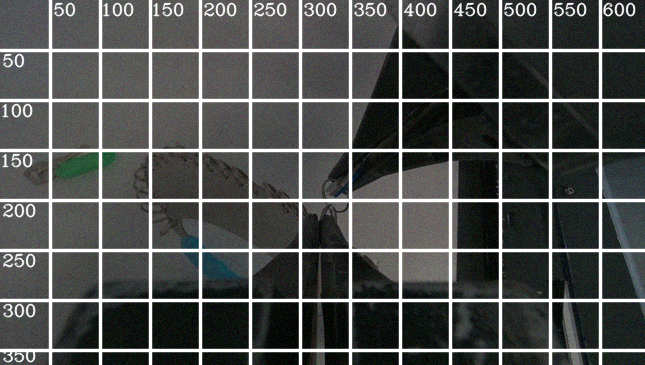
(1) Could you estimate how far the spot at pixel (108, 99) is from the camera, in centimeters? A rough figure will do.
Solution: The spot at pixel (108, 99) lies at roughly 35 cm from the camera.
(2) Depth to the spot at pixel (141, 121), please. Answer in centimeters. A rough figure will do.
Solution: By my estimate, the spot at pixel (141, 121) is 33 cm from the camera.
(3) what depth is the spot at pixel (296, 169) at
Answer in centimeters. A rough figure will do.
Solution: Seen from the camera, the spot at pixel (296, 169) lies at a depth of 32 cm.
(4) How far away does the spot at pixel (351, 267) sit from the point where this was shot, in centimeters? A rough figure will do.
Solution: In camera coordinates, the spot at pixel (351, 267) has a depth of 9 cm.
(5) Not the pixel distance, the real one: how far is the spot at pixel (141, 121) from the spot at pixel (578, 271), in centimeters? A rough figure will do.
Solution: Measured point to point, the spot at pixel (141, 121) and the spot at pixel (578, 271) are 44 cm apart.
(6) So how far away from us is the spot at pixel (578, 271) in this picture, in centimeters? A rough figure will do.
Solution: From the viewpoint of this photo, the spot at pixel (578, 271) is 29 cm away.
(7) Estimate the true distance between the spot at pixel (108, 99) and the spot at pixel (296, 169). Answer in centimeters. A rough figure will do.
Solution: Measured point to point, the spot at pixel (108, 99) and the spot at pixel (296, 169) are 22 cm apart.
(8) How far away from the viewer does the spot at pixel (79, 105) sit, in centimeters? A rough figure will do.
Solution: Looking through the camera, the spot at pixel (79, 105) is about 34 cm away.
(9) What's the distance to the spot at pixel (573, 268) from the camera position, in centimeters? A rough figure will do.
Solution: Along the camera's viewing axis, the spot at pixel (573, 268) is 30 cm out.
